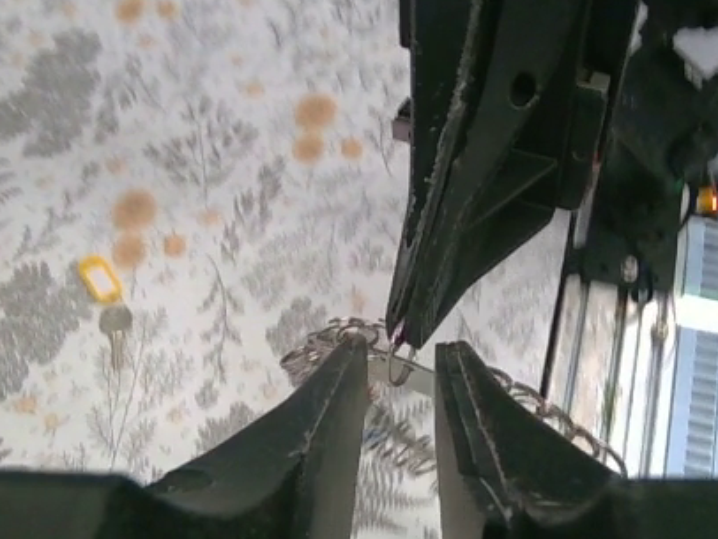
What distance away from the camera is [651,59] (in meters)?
0.438

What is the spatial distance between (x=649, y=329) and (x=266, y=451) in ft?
1.588

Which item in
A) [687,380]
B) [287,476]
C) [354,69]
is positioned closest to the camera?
[287,476]

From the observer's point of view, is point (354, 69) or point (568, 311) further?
point (354, 69)

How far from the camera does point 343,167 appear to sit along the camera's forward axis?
60.5 centimetres

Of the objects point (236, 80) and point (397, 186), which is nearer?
point (397, 186)

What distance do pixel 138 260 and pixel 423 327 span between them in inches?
17.16

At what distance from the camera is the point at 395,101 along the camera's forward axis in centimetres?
62.8

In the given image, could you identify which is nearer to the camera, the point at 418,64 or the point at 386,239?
the point at 418,64

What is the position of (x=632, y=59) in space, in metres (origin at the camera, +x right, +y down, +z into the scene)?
(0.182, -0.141, 0.445)

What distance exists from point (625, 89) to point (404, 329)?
32.7 cm

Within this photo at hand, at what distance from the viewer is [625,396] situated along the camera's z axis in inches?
19.35

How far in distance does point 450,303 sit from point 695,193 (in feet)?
1.403

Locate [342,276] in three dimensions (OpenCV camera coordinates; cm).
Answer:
(-1.3, 0.6, 56.0)

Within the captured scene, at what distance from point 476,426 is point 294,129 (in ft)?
1.835

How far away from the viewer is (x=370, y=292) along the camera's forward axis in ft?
1.808

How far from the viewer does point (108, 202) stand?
0.617 meters

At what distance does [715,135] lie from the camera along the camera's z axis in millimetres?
436

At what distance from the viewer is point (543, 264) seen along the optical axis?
54.4cm

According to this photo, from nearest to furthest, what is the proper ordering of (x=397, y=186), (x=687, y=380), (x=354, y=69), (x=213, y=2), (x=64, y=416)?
(x=687, y=380) < (x=64, y=416) < (x=397, y=186) < (x=354, y=69) < (x=213, y=2)

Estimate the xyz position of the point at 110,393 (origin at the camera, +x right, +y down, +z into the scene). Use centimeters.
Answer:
(-19.0, 9.5, 54.2)

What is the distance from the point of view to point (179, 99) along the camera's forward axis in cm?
65.8

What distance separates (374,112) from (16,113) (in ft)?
1.117
